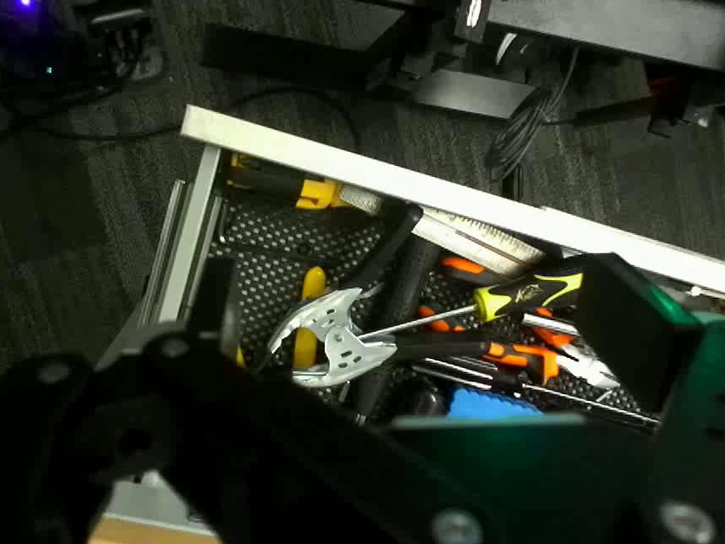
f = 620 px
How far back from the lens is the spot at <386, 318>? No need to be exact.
~0.46 m
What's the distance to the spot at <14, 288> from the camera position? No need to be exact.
~1.19 m
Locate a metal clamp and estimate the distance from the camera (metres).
<343, 336>, 0.44 m
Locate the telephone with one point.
No telephone in view, so I can't say.
